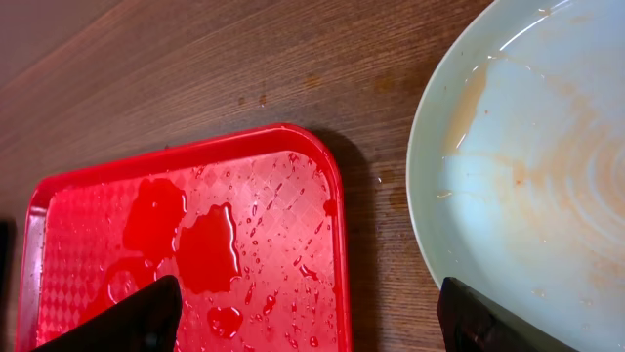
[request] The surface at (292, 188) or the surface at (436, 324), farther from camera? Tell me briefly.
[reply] The surface at (292, 188), I'd say.
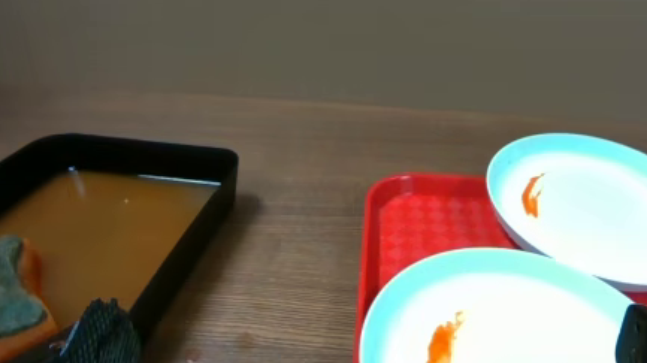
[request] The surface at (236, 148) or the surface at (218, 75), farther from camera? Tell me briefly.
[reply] The surface at (218, 75), I'd say.
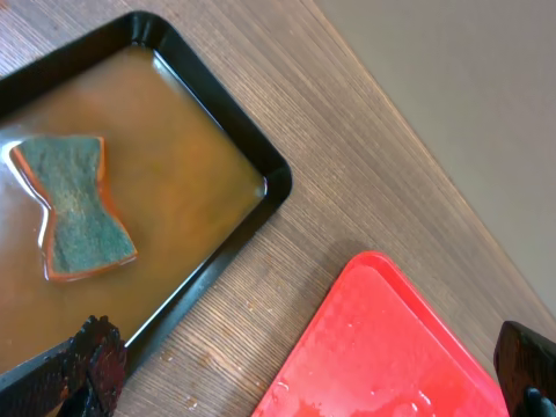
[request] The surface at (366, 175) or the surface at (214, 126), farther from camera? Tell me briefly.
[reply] The surface at (366, 175), I'd say.
